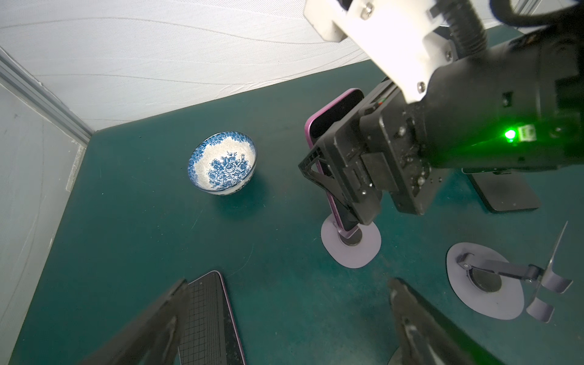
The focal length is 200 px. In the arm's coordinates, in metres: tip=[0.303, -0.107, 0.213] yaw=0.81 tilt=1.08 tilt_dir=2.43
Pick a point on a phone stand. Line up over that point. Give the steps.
Phone stand: at (364, 253)
Spot straight below the gripper: (303, 315)
Error right in the picture: about 0.092 m
Error up in the picture: about 0.069 m
Picture right, in the arm's axes = (cos(yaw), sin(yaw)) = (cos(0.81), sin(0.81)) = (0.689, 0.724)
Picture up, in the arm's axes = (-sin(yaw), cos(yaw)) = (-0.724, 0.689)
Move = error right * picture right + error up * picture up = 0.092 * (0.689, 0.724) + 0.069 * (-0.724, 0.689) = (0.013, 0.114) m
Target = tip + move = (0.303, -0.107) + (0.013, 0.114) = (0.316, 0.007) m
Distance to move = sqrt(0.013^2 + 0.114^2) = 0.115 m
Lined up before the move (within 0.02 m)? 0.115 >= 0.02, so no
